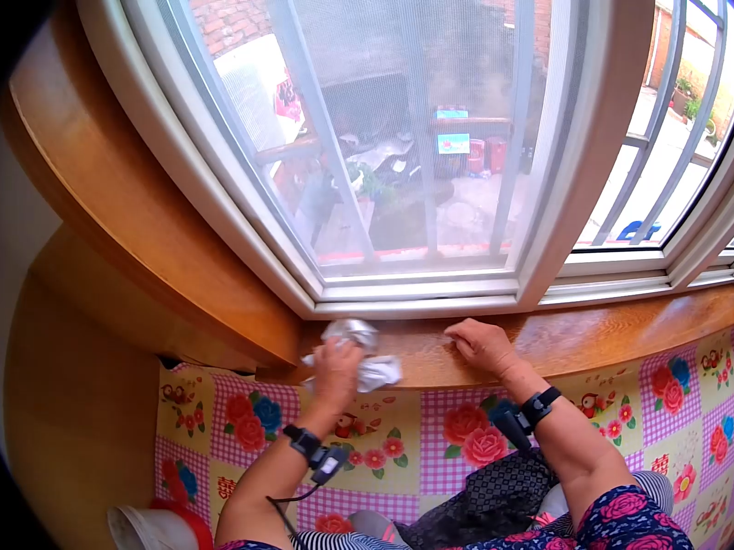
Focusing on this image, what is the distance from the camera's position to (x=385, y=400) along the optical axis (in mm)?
622

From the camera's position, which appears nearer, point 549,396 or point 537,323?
point 549,396

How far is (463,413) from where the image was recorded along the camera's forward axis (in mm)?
571

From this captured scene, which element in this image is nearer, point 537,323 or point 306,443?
point 306,443

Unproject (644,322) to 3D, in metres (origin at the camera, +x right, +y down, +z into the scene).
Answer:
(0.603, 0.107, 0.383)

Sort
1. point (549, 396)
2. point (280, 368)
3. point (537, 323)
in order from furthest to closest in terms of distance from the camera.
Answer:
point (280, 368)
point (537, 323)
point (549, 396)

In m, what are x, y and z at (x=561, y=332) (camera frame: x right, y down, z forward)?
(0.372, 0.113, 0.440)

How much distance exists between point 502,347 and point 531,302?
11.0 cm

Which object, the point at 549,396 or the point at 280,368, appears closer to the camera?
the point at 549,396

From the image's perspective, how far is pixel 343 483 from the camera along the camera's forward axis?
542mm

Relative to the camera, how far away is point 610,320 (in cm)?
41.7

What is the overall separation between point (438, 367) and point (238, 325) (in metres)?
0.345

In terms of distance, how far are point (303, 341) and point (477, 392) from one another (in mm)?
408

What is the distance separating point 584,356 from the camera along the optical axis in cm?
40.0

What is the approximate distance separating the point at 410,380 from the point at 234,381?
1.752 ft

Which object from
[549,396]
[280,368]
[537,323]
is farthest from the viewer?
[280,368]

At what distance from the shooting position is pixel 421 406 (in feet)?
1.959

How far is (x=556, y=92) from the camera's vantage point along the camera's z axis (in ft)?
0.628

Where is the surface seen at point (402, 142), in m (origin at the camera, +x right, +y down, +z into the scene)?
(0.324, -1.280, 2.501)

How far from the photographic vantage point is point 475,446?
0.524 meters

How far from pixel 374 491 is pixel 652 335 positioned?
0.729 metres

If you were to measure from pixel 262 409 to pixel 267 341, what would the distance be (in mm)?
369

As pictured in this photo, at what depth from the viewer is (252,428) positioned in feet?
2.149
